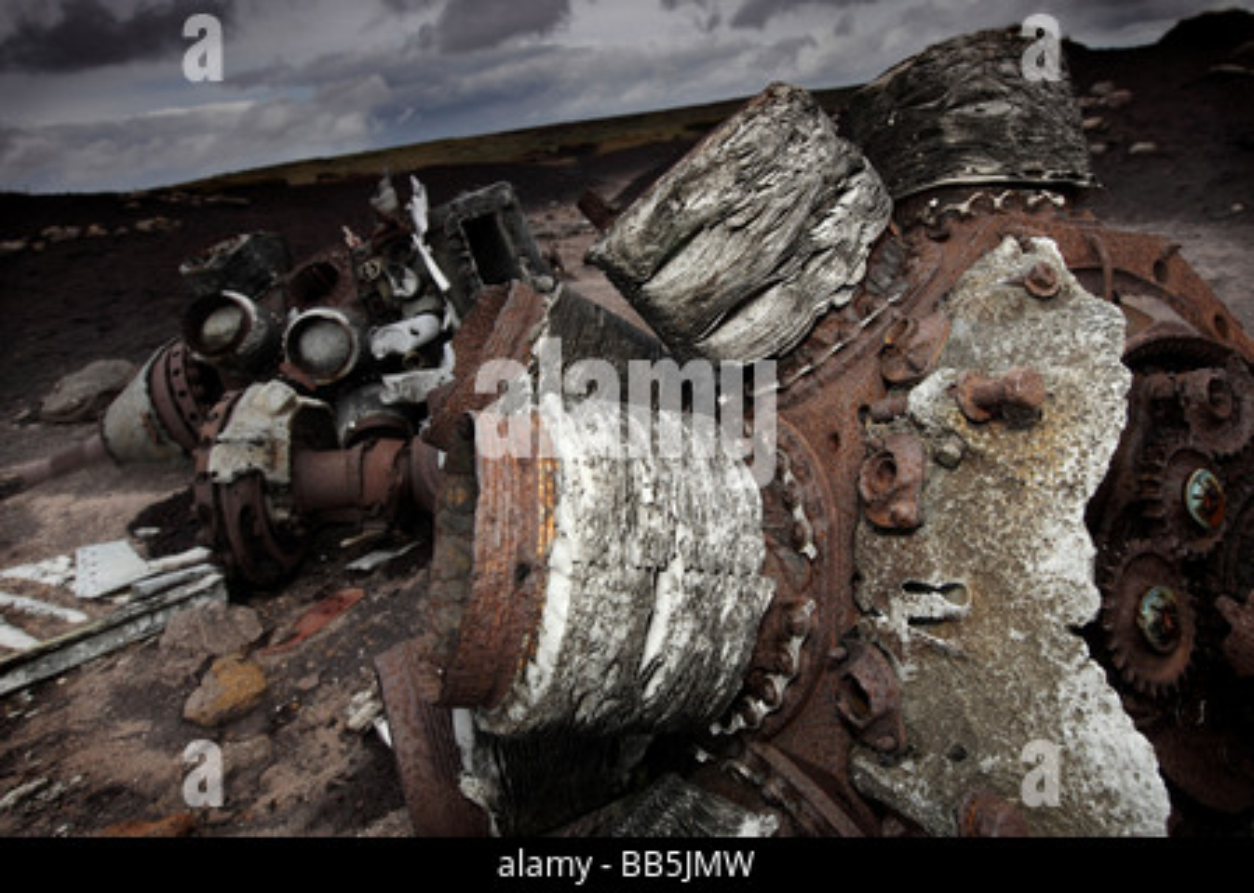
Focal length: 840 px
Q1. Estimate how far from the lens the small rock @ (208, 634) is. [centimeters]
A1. 108.6

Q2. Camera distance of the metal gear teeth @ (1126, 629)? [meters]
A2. 0.543

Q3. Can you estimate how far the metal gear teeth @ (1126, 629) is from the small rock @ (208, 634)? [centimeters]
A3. 103.2

